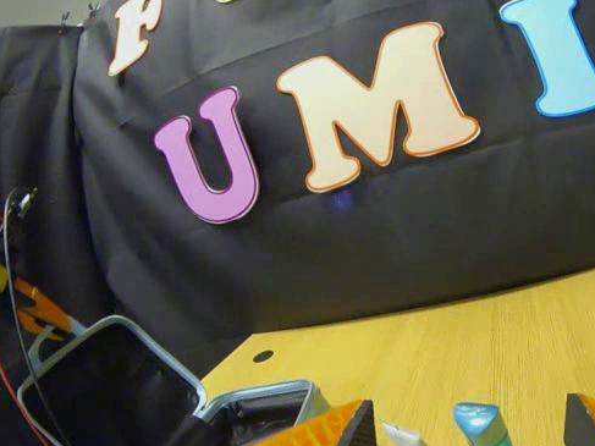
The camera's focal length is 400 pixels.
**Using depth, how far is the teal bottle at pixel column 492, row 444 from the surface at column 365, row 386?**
approx. 385mm

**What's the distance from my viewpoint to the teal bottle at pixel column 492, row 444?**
approx. 235mm

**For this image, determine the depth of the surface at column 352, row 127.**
approx. 794mm

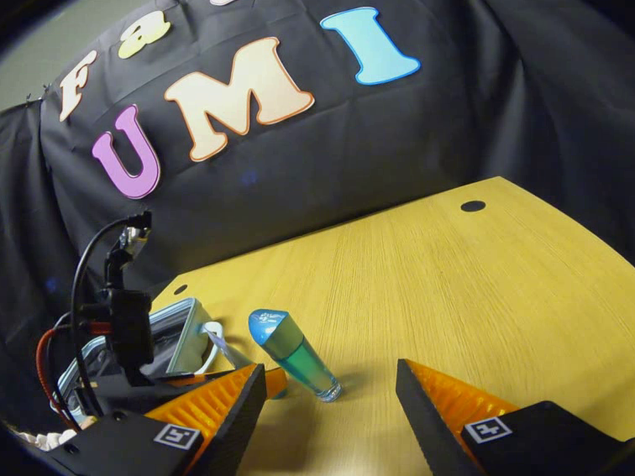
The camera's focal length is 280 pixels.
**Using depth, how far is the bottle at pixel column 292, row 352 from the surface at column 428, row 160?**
approx. 600mm

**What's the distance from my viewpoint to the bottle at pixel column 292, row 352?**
approx. 192mm

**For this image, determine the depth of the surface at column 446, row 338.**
approx. 254mm

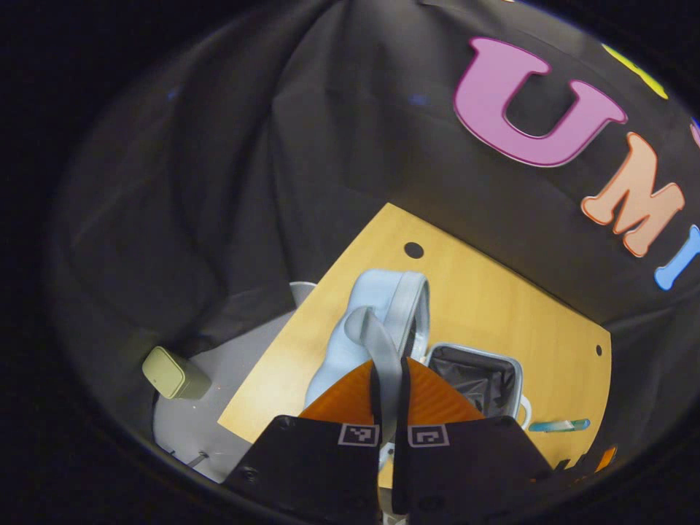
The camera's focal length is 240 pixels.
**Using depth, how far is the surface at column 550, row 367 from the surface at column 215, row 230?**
approx. 1020mm

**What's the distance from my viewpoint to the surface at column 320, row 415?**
approx. 80mm

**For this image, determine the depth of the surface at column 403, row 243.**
approx. 569mm

